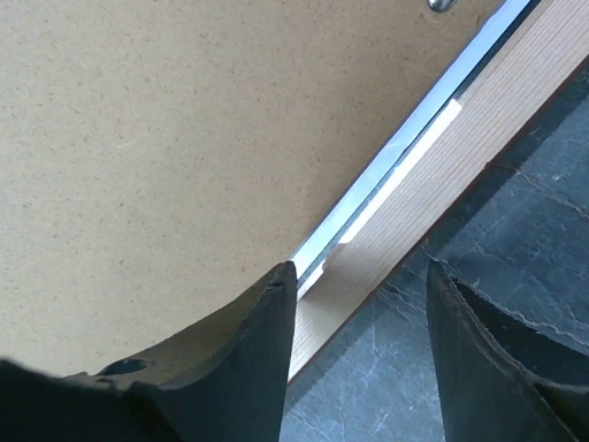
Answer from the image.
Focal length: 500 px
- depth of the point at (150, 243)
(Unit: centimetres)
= 20.1
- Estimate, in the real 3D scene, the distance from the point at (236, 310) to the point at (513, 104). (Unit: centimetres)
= 8.9
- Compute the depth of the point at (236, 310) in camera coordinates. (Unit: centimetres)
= 10.7
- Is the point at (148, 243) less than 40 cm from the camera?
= Yep.
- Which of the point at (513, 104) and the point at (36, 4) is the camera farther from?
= point at (36, 4)
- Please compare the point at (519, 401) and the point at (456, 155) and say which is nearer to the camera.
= point at (519, 401)
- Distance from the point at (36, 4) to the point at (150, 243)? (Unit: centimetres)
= 10.5
